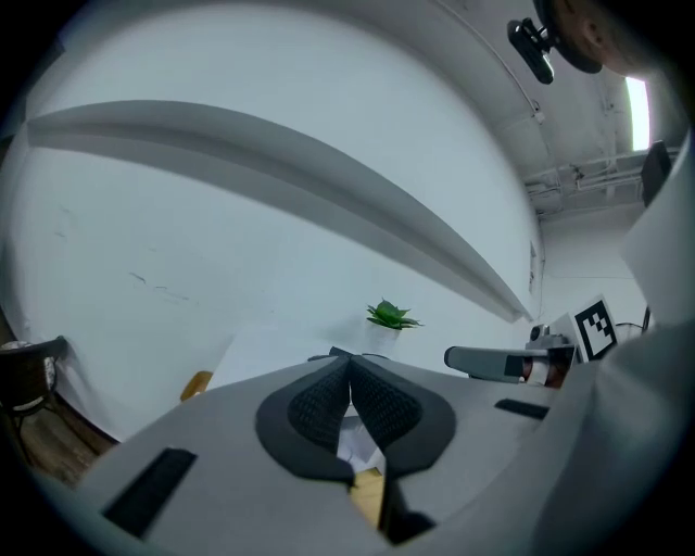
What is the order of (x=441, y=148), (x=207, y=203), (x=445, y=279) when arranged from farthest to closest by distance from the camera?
(x=445, y=279) > (x=441, y=148) > (x=207, y=203)

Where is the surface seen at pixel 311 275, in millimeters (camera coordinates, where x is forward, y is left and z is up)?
(496, 113, 10)

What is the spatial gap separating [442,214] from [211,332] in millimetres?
821

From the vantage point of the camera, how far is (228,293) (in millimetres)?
409

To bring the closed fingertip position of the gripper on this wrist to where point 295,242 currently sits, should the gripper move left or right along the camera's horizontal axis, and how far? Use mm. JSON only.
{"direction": "left", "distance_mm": 164}

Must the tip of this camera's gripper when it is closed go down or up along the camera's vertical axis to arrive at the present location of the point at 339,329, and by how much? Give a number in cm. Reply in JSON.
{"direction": "down", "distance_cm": 12.0}

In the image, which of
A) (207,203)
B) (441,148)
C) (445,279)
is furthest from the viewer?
(445,279)

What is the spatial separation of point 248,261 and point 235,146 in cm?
37.6

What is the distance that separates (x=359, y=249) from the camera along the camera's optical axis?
0.551 metres

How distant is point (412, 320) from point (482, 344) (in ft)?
3.475

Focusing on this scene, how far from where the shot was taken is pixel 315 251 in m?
0.496

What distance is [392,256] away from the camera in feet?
1.975

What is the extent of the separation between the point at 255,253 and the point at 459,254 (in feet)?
2.697

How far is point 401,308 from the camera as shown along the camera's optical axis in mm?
633

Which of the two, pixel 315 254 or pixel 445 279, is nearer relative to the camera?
pixel 315 254

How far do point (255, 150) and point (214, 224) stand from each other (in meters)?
0.256

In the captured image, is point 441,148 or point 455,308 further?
point 455,308

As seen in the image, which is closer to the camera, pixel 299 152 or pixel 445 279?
pixel 299 152

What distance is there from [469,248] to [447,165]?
1.134 ft

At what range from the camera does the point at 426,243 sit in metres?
0.665

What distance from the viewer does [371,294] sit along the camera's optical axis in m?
0.577

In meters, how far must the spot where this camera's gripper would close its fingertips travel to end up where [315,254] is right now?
0.421

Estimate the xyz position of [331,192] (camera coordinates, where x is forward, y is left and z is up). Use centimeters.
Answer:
(50.4, 5.4, 28.3)

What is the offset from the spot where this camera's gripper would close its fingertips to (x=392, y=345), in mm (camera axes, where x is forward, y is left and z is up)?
(309, -113, -130)

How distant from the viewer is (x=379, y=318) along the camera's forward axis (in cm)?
41.3

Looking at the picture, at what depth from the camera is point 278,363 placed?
0.270 meters

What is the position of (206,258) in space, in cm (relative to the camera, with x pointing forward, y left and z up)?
(38.1, 40.1, 5.5)
